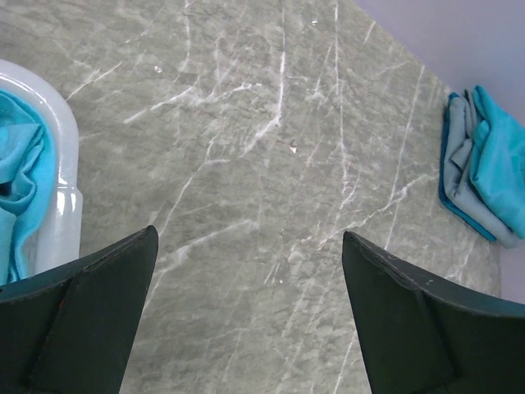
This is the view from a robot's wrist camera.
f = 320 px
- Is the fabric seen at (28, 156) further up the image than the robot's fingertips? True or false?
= true
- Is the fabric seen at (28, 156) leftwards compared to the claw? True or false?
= true
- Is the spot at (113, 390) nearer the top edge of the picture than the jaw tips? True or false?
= false
